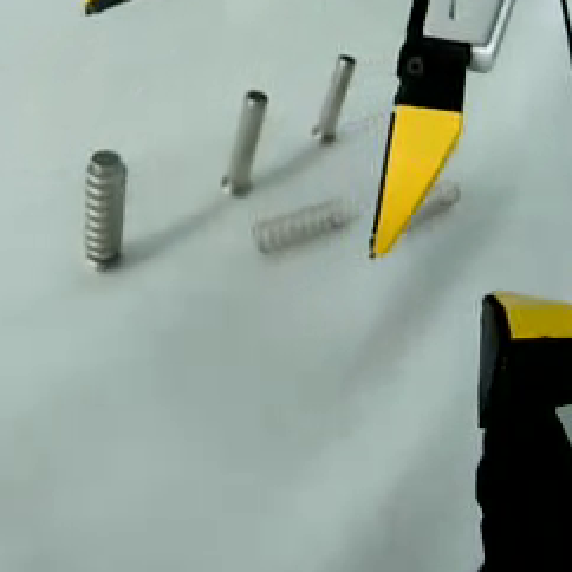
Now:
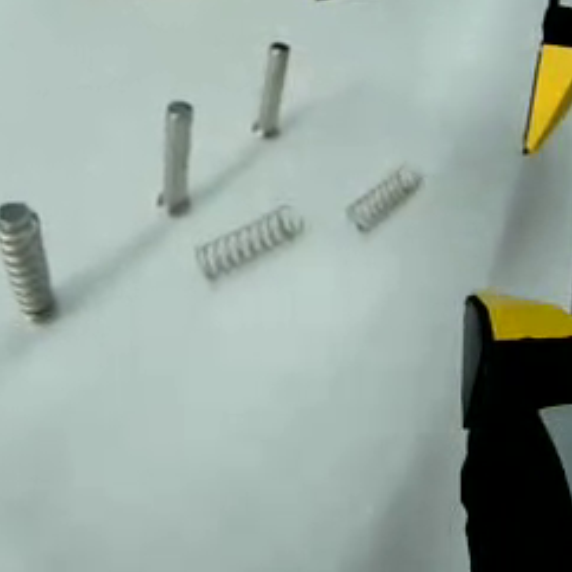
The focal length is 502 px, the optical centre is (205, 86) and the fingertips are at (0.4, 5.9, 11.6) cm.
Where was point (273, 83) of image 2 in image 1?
[336, 92]
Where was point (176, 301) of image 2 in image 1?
[230, 270]
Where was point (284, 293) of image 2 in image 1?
[329, 277]
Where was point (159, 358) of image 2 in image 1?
[210, 315]
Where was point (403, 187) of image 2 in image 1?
[442, 200]
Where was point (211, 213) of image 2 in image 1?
[270, 197]
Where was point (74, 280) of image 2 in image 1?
[139, 239]
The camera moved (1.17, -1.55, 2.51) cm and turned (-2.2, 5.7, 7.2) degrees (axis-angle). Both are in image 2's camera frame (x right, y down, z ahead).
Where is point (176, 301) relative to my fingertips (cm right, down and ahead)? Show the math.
In image 1: (230, 270)
Lens distortion: too large to triangulate
Depth ≈ 19.2 cm
Right of the camera ≈ -1.2 cm
Down from the camera ≈ 8.8 cm
From the fingertips = (right, down, depth) − fingertips = (-1.2, 8.8, 19.2) − (0.4, 5.9, 11.6) = (-1.6, 2.9, 7.6) cm
Is that point where the fingertips would close? no
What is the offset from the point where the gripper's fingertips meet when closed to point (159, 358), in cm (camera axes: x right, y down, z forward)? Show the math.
In image 1: (210, 315)
Lens distortion: too large to triangulate
Depth ≈ 16.8 cm
Right of the camera ≈ -1.7 cm
Down from the camera ≈ 10.2 cm
From the fingertips = (right, down, depth) − fingertips = (-1.7, 10.2, 16.8) − (0.4, 5.9, 11.6) = (-2.1, 4.3, 5.2) cm
Is that point where the fingertips would close? no
